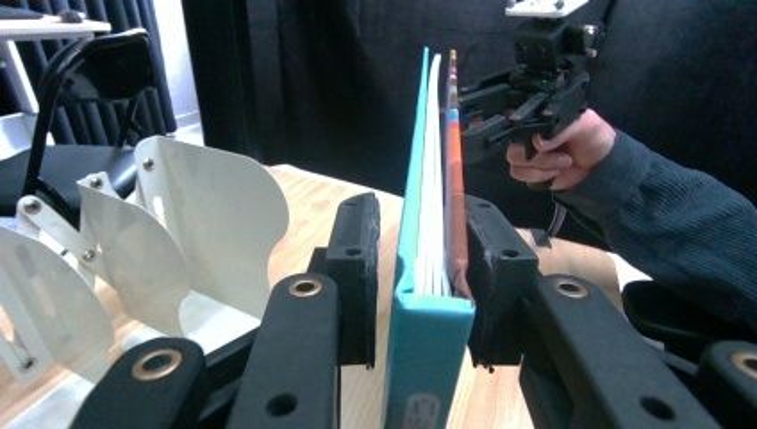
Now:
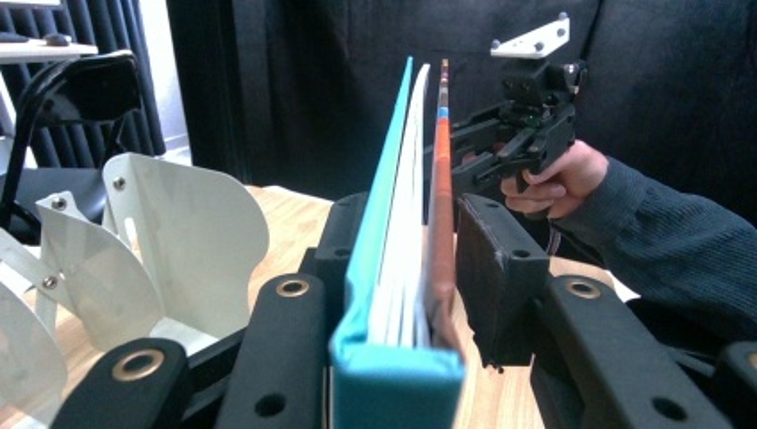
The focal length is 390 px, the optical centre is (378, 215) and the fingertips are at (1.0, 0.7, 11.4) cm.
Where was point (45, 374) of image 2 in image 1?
[87, 337]
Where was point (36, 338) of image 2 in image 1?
[79, 306]
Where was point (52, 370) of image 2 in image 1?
[94, 334]
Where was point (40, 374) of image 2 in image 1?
[83, 337]
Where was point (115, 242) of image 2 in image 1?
[147, 219]
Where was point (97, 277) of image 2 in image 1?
[130, 251]
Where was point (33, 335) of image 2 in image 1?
[76, 303]
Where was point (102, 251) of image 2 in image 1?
[135, 227]
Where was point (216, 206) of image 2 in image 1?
[237, 186]
